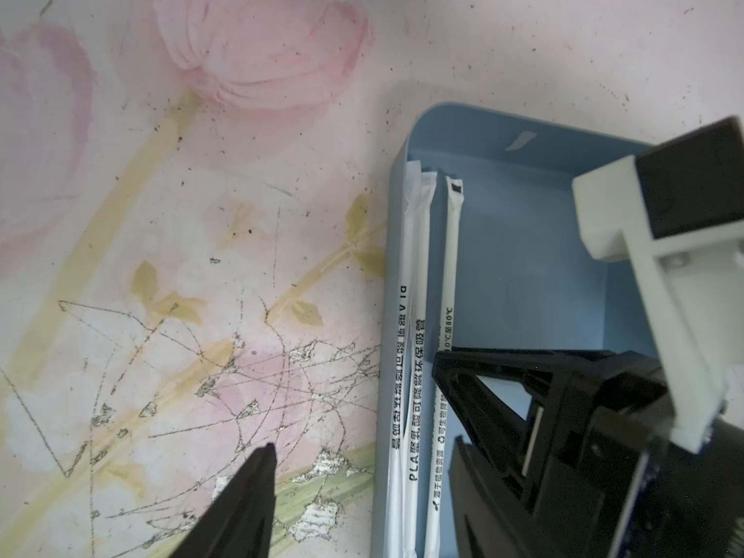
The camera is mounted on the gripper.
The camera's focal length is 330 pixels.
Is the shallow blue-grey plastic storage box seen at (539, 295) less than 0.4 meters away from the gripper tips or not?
yes
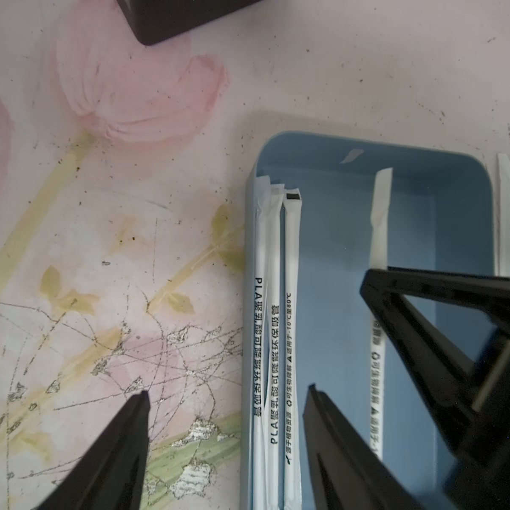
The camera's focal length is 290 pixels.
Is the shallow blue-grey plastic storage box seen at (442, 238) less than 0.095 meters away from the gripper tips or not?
no
